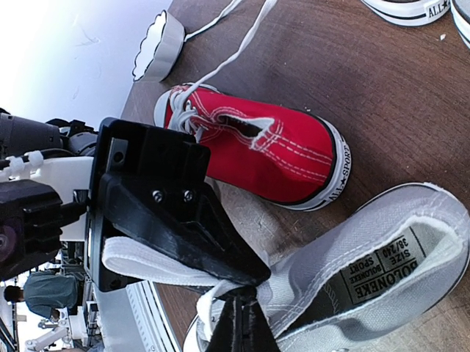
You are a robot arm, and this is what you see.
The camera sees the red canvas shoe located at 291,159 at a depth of 11.1 cm.
